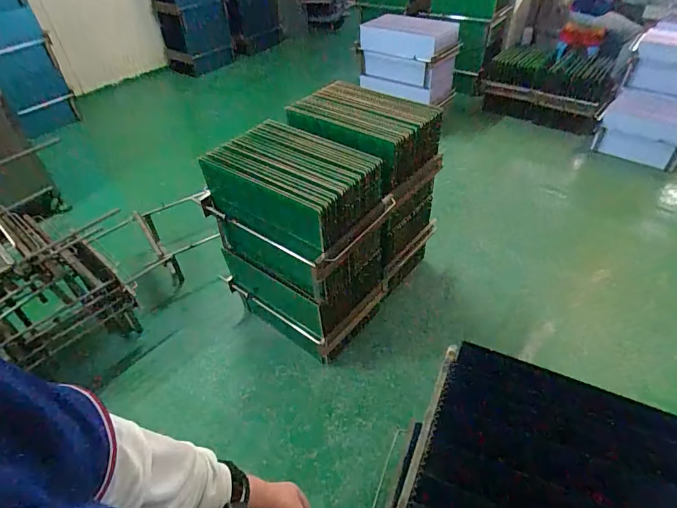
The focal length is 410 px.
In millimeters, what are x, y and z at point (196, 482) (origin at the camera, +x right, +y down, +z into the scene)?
(-158, 254, 460)

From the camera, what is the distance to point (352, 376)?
5.598 feet

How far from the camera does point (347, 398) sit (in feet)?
5.395

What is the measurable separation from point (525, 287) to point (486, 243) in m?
0.349

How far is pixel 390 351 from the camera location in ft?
5.816

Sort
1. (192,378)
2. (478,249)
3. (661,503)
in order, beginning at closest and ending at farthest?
(661,503)
(192,378)
(478,249)

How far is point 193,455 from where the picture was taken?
1.553ft

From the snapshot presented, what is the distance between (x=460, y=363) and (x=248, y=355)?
1.104m

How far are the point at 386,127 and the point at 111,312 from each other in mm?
1393

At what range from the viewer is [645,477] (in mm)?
772

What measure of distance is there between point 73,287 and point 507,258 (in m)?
2.080

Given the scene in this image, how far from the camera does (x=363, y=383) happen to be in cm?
168.6

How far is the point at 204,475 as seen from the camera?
474 millimetres

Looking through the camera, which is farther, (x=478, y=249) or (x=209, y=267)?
(x=478, y=249)

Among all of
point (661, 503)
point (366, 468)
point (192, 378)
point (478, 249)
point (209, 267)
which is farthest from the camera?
point (478, 249)

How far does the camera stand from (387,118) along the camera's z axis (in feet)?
5.134

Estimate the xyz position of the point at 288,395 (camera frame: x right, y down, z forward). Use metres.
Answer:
(-0.201, 0.575, 1.681)

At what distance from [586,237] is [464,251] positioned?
0.743 meters

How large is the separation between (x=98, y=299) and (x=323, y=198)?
3.815 ft

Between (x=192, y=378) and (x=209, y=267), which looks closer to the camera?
(x=192, y=378)

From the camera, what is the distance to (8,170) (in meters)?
1.599

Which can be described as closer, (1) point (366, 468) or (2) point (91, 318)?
(1) point (366, 468)

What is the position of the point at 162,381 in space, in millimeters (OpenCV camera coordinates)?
(-729, 528, 1715)
